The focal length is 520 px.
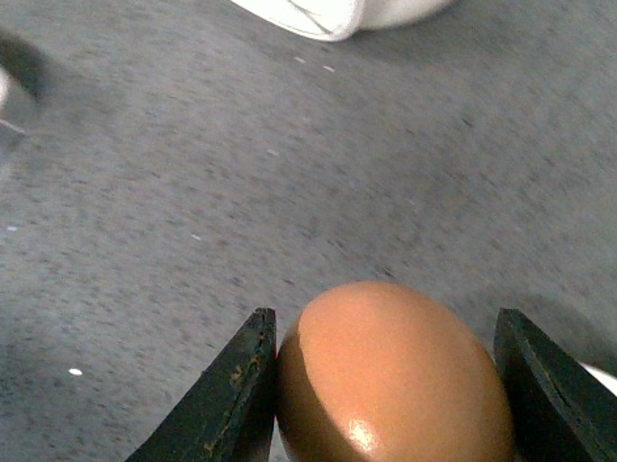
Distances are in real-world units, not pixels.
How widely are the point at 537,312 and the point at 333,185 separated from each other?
0.123 meters

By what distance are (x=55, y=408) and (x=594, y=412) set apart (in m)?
0.266

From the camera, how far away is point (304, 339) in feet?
0.302

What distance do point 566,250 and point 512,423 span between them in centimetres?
20.0

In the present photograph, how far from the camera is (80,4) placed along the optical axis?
1.116ft

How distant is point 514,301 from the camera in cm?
25.5

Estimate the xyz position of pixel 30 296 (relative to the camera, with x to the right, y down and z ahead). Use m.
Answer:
(-0.149, 0.035, 0.287)

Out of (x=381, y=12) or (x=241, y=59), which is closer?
(x=381, y=12)

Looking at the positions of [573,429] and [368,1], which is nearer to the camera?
[573,429]

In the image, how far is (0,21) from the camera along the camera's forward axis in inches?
13.59

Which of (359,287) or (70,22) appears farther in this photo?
(70,22)

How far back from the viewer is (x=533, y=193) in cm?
27.0

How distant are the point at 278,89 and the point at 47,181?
143 mm

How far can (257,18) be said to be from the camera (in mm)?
320

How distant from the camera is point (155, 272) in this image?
282mm

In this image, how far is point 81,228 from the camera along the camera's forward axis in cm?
29.5

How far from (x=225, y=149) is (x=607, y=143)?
8.29 inches

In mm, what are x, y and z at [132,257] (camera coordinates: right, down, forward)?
(-94, 14, 286)

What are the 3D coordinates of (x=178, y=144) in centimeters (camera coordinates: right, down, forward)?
(-7.4, -5.0, 30.2)

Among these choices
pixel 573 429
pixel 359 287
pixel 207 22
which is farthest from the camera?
pixel 207 22

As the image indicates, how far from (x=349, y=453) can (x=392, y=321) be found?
2.2 cm

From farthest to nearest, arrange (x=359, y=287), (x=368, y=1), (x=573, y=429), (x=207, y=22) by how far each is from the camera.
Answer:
(x=207, y=22) > (x=368, y=1) > (x=359, y=287) > (x=573, y=429)

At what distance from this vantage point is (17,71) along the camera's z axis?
0.330 m
